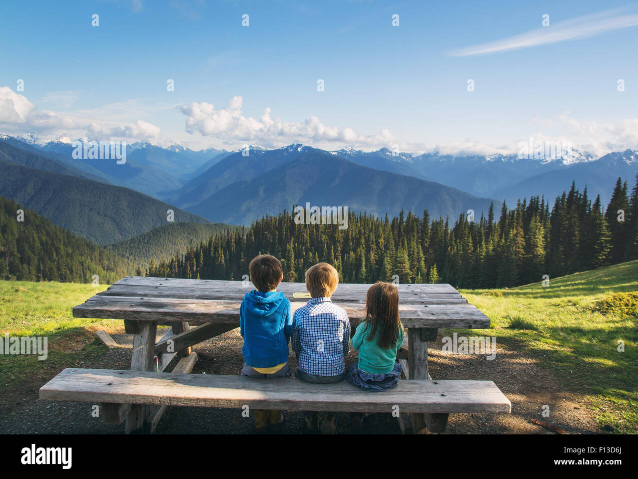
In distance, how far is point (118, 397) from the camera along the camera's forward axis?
483 cm

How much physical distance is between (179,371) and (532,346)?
343 inches

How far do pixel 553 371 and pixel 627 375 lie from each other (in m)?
1.45

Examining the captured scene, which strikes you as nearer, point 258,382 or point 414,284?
point 258,382

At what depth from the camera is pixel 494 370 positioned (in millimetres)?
8053

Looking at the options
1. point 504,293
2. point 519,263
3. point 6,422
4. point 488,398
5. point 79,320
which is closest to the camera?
point 488,398

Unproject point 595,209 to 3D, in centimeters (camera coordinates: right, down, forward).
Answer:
(5077, -543, 6651)

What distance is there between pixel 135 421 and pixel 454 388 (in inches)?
188

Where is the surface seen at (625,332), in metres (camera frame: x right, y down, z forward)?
(9.02, 2.75, 10.67)

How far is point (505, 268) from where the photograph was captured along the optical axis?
6785 cm

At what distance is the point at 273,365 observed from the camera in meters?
5.32

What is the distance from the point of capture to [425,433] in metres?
5.40

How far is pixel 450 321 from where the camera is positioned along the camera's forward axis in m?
5.58

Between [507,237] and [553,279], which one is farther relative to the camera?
[507,237]

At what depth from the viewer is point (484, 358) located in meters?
8.65

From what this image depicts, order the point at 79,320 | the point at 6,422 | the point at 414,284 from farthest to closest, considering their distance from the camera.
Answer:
the point at 79,320 > the point at 414,284 > the point at 6,422

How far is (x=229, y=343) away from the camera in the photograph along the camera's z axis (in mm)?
9490

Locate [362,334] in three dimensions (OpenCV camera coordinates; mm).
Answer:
(615, 1351, 5144)

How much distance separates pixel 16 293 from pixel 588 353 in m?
21.5

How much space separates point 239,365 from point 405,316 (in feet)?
14.4

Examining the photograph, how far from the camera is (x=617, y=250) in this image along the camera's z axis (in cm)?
6160

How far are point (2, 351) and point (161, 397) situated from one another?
673 centimetres

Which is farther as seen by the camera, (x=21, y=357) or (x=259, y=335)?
(x=21, y=357)
